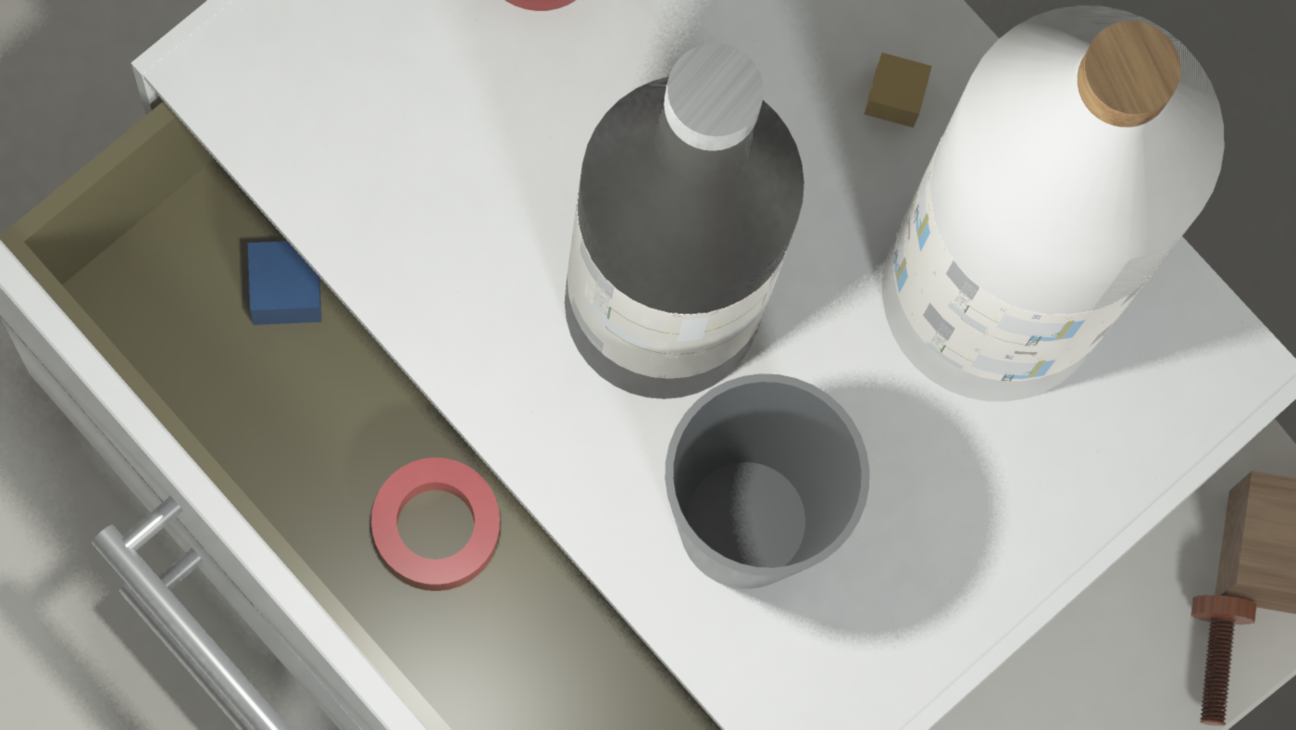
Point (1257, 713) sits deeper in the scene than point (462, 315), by 0.90 m.
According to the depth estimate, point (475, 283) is 1.50 m from the camera.
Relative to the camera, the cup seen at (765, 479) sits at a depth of 1.49 m.
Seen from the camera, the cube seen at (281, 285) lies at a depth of 1.60 m.
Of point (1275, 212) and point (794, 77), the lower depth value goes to point (794, 77).
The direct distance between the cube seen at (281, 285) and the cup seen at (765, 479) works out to 0.24 m.
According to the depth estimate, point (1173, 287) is 1.52 m from the camera.
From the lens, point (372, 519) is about 1.59 m away.
